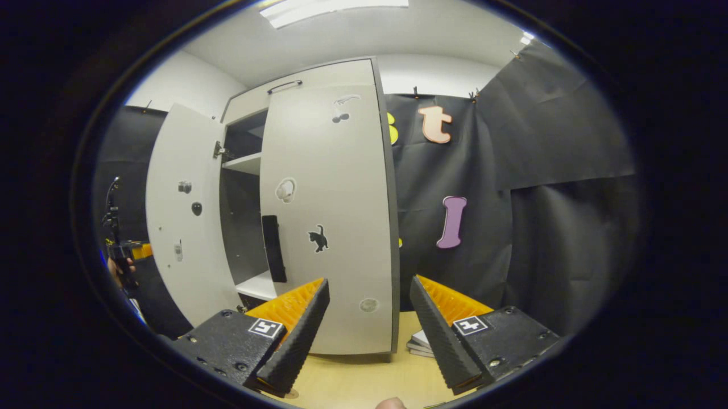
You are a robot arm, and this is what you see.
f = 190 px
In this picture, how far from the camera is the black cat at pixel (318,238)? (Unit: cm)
36.4
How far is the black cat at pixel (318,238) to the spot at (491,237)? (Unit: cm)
85.7
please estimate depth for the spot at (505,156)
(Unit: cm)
64.1
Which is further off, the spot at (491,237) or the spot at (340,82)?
spot at (491,237)
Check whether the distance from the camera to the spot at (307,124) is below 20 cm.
No
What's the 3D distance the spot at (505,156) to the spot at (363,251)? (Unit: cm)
81.8
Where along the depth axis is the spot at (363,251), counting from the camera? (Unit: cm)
35.3
